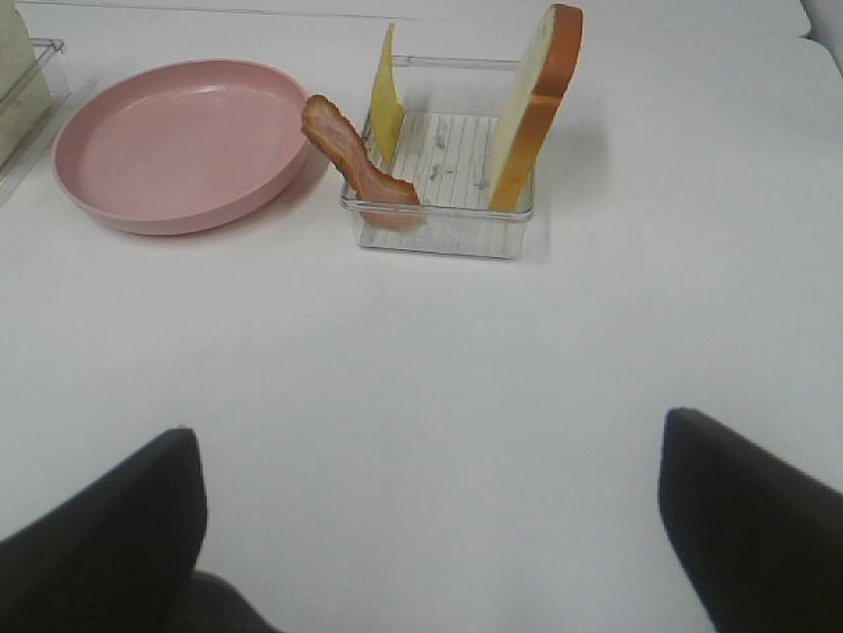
Shifting my gaze from the slice at 548,62 to the bacon strip at 329,131 in this shot, do my eyes move left or right?
Answer:
left
Which side of the gripper, right or left, faces toward the bacon strip at 329,131 in the camera image?
Answer:
left
